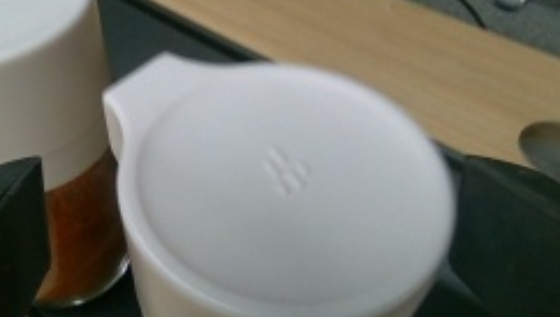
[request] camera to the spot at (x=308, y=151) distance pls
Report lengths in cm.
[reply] 9.5
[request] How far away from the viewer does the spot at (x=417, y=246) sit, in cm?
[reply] 8.4
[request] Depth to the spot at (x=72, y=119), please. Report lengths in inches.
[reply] 5.0
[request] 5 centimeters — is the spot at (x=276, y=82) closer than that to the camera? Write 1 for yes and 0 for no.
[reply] 0
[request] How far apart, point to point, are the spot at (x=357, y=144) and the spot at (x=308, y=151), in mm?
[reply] 9
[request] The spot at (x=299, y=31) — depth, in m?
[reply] 0.360
